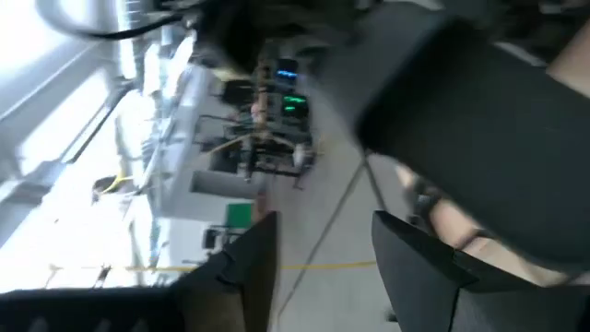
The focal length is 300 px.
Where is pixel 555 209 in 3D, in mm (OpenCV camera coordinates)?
(134, 21, 153)

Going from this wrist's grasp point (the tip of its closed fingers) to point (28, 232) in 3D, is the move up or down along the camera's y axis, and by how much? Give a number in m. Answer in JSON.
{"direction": "down", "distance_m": 0.583}

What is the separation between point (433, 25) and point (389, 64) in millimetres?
32

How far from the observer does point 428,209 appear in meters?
0.62

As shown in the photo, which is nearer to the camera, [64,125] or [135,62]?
[64,125]

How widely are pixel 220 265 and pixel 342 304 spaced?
3043 mm

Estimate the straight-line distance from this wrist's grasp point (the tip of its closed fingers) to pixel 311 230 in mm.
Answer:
4020

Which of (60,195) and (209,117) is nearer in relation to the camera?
(60,195)

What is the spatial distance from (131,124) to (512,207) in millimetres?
4559

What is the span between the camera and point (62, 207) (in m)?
3.13

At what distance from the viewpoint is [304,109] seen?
511.6 centimetres

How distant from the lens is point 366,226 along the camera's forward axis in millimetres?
2626

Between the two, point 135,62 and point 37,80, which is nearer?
point 37,80

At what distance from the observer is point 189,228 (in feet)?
17.10

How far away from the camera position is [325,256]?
340.5cm

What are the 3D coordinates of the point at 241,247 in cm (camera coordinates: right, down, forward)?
(-1.4, 2.0, 7.5)

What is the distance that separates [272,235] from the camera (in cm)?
8.6

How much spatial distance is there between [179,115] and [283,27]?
4.80 meters

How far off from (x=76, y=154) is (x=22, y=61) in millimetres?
995

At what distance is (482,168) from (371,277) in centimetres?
245.9

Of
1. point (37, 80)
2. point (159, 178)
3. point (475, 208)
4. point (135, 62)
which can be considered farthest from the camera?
point (159, 178)

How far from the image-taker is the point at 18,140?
2665 mm

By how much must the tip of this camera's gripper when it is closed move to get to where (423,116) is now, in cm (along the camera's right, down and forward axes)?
(6.9, -5.2, 7.8)

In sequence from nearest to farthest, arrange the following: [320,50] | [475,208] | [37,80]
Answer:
[475,208], [320,50], [37,80]

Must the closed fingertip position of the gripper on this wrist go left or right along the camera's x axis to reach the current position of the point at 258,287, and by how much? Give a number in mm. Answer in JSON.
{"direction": "left", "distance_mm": 19}

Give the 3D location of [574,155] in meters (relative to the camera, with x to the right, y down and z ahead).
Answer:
(0.142, -0.007, 0.152)

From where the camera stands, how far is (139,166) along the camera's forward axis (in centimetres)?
412.9
